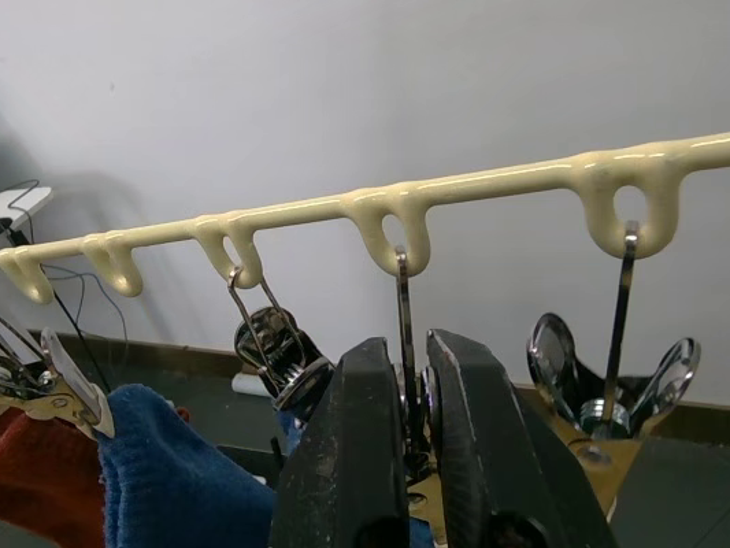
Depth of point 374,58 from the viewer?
Roughly 0.830 m

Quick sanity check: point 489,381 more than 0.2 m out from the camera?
No

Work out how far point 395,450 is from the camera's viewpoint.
Roughly 0.067 m

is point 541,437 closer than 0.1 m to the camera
Yes

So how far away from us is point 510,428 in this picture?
Roughly 0.070 m

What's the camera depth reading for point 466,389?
Roughly 0.077 m

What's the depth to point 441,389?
Roughly 0.086 m

